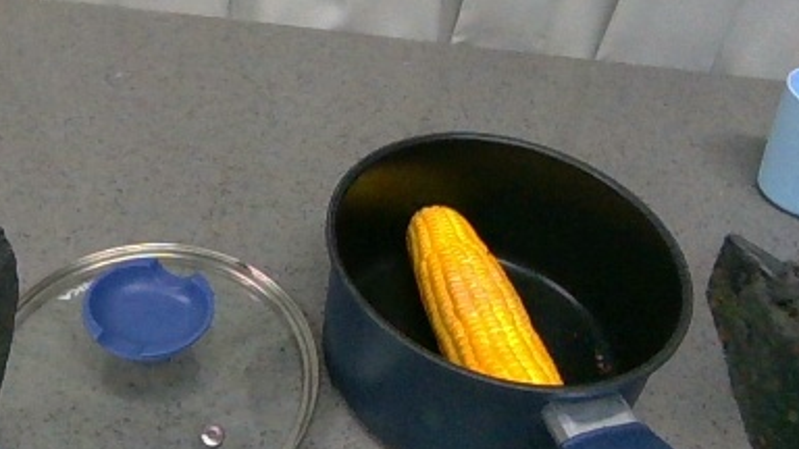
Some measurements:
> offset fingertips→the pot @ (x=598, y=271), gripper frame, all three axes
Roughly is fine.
Right: 16 cm, down: 23 cm, forward: 26 cm
